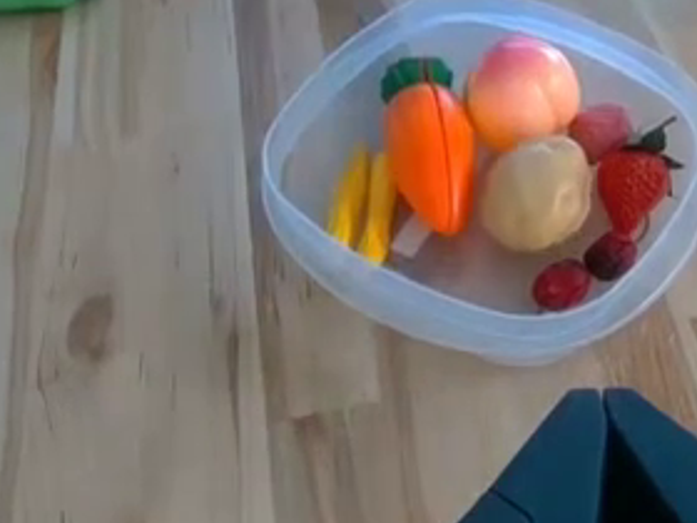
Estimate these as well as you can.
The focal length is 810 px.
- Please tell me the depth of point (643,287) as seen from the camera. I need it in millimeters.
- 324 millimeters.
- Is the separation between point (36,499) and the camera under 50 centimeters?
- Yes.
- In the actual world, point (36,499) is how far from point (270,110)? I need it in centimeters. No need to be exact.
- 21 centimeters.
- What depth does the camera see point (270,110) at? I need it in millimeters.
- 426 millimeters.
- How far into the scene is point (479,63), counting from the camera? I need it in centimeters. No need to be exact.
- 37 centimeters.
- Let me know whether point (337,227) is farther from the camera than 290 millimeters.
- Yes.
